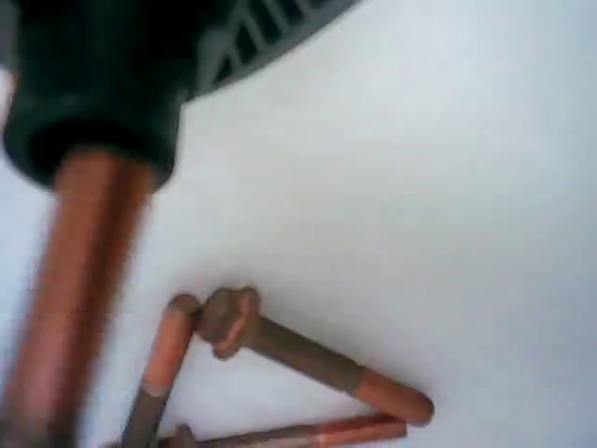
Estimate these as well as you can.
the point at (213, 393) depth:
195 mm
sensor-to-point at (206, 392) distance:
195 mm
the point at (242, 368) depth value:
198 mm
the point at (104, 395) observed depth:
196 mm
3D distance between the point at (206, 392) and the point at (242, 368):
19 mm
